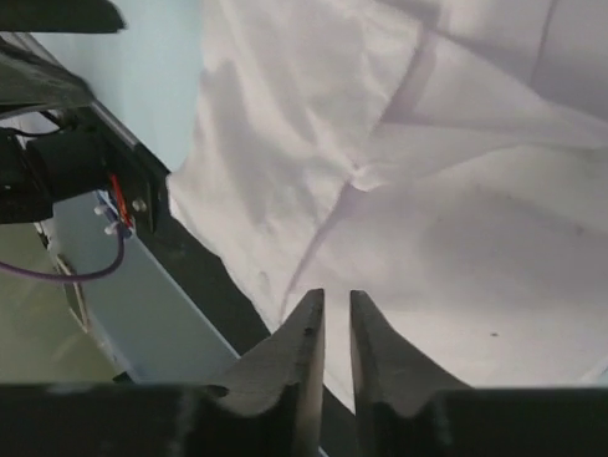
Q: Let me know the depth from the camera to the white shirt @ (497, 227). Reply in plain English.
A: Measured from the camera, the white shirt @ (497, 227) is 6.9 in away.
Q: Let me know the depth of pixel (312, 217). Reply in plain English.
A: Measured from the camera, pixel (312, 217) is 9.1 in away.
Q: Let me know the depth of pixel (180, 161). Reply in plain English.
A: Measured from the camera, pixel (180, 161) is 16.0 in away.
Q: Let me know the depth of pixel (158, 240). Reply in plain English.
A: Measured from the camera, pixel (158, 240) is 19.7 in away.
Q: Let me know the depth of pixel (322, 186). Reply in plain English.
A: Measured from the camera, pixel (322, 186) is 8.9 in away.
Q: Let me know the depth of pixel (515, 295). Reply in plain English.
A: Measured from the camera, pixel (515, 295) is 6.9 in away.
